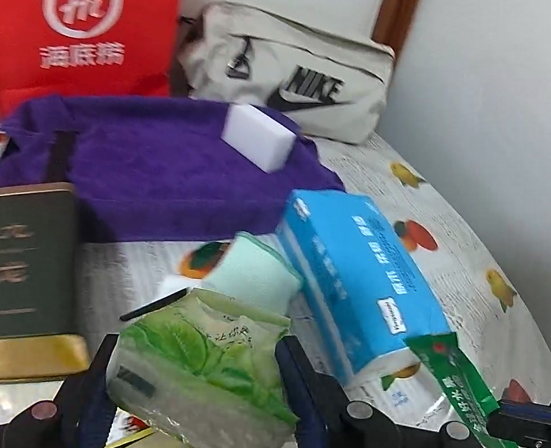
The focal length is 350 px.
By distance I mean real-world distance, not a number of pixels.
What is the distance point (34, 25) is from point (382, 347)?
45.0 cm

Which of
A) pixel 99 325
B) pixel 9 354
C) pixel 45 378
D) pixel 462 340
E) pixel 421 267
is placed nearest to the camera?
pixel 9 354

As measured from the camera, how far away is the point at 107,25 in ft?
1.042

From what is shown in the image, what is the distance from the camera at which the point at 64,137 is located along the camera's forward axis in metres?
0.334

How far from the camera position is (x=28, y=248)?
161 mm

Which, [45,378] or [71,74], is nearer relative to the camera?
[45,378]

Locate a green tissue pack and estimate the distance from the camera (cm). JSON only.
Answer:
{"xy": [207, 371], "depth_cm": 8.6}

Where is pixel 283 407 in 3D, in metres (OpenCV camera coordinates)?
(0.004, 0.050, 0.086)

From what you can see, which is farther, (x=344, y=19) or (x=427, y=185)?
(x=344, y=19)

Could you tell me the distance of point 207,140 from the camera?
41.7cm

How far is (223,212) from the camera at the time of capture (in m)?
0.289

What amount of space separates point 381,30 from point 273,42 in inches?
14.95

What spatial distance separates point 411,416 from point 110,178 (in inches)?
13.59

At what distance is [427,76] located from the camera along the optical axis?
655 mm

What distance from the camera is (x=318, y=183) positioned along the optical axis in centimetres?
37.3

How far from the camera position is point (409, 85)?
0.697 metres

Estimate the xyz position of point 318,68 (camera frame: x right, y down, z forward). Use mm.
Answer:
(71, -225, 473)

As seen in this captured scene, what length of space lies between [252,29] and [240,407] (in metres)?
0.472
